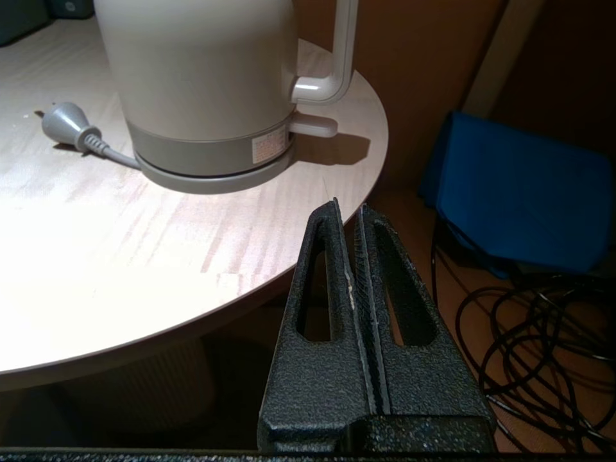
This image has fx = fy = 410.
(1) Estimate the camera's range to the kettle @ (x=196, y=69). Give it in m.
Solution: approx. 0.263 metres
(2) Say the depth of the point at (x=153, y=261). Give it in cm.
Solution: approx. 27.8 centimetres
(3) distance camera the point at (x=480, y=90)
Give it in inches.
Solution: approx. 28.2 inches
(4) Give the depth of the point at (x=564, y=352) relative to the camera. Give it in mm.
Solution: approx. 567 millimetres
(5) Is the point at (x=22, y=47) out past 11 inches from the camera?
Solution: yes
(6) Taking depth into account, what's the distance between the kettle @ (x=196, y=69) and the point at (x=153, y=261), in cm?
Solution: approx. 12.8 centimetres
